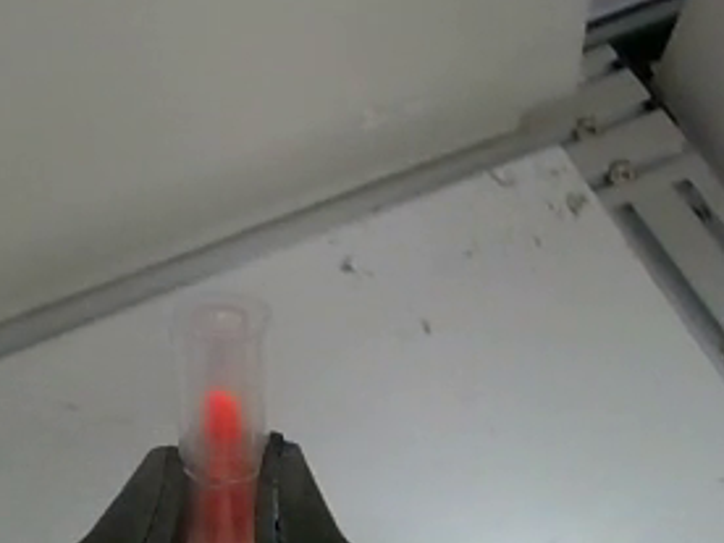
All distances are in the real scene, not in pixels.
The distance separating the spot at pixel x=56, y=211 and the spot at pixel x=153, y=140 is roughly 5.0 centimetres.
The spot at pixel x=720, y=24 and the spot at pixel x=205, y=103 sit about 23.8 centimetres from each other.
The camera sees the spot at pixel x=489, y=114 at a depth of 48.1 centimetres.
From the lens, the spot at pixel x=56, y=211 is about 41.3 centimetres away.
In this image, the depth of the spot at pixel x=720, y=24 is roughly 48.4 centimetres.
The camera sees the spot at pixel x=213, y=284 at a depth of 44.3 centimetres.
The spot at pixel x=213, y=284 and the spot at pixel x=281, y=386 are 5.9 centimetres apart.
